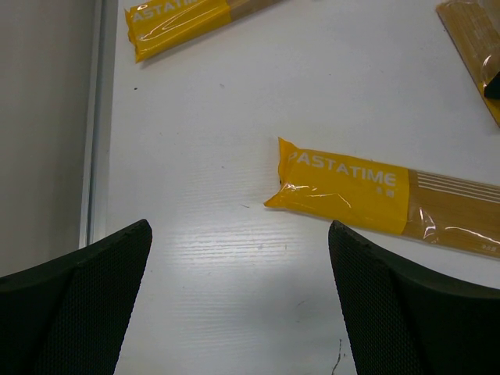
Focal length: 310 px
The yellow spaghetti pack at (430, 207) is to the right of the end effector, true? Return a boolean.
True

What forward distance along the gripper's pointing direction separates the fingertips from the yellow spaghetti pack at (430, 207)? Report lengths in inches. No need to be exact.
5 inches

